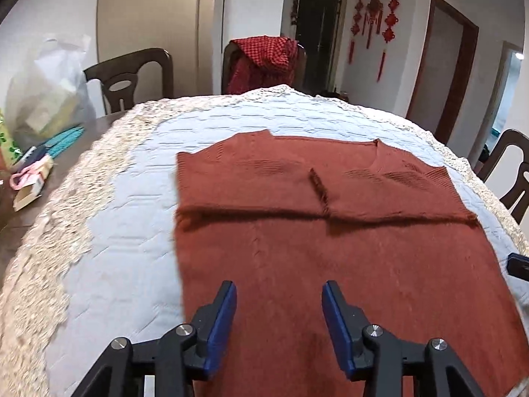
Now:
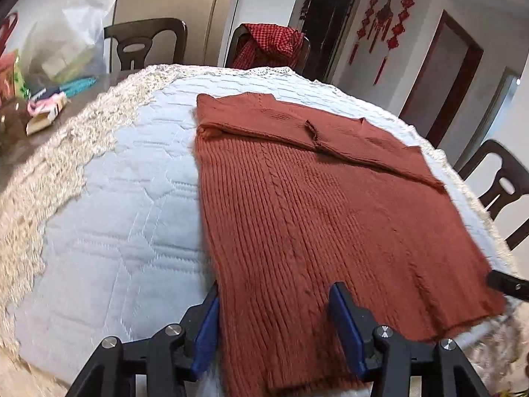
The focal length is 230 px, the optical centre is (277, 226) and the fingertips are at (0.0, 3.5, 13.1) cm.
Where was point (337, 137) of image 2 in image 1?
[349, 188]
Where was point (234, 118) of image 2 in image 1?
[219, 187]
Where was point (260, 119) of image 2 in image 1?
[253, 181]
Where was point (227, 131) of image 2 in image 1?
[210, 213]
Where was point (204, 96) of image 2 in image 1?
[184, 155]
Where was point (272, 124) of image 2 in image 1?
[268, 186]
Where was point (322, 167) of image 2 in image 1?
[331, 244]
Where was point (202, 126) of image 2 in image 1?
[180, 211]
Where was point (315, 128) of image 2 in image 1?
[322, 182]
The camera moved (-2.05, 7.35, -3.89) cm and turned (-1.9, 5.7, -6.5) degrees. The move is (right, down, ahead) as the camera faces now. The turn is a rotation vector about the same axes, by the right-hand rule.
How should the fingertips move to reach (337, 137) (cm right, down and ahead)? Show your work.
Match in image 1: (349, 188)
Lens distortion: too large to triangulate
Depth: about 27.1 cm
Right of the camera: about 7.6 cm
Down from the camera: about -11.3 cm
Offset = (right, down, depth) - fingertips = (7.6, -11.3, 27.1) - (0.0, 3.5, 13.1) = (7.6, -14.8, 14.0) cm
Would the fingertips close on that exact spot? no
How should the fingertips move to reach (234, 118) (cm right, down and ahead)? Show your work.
Match in image 1: (219, 187)
Lens distortion: too large to triangulate
Depth: about 24.1 cm
Right of the camera: about -5.0 cm
Down from the camera: about -12.5 cm
Offset = (right, down, depth) - fingertips = (-5.0, -12.5, 24.1) - (0.0, 3.5, 13.1) = (-5.0, -16.0, 11.0) cm
Would the fingertips close on that exact spot? no
